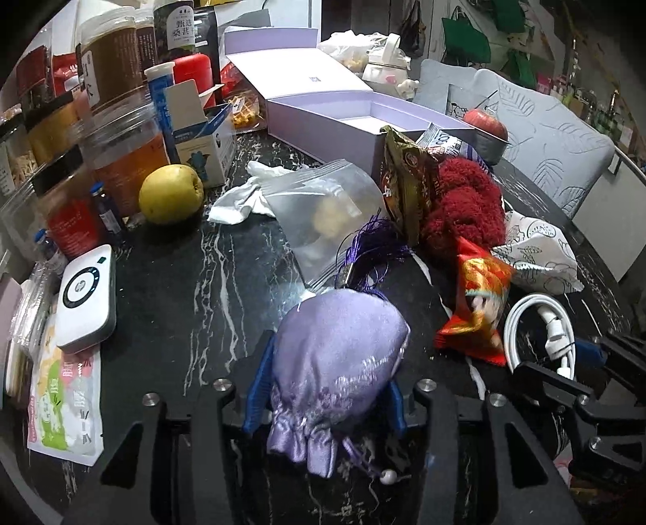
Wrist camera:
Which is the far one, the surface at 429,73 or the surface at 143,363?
The surface at 429,73
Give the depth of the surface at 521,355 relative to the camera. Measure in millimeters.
Approx. 119 mm
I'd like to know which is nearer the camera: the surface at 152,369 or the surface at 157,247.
The surface at 152,369
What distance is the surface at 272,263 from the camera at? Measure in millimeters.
Approx. 167 mm
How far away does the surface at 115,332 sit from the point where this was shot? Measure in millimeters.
Approx. 124 mm
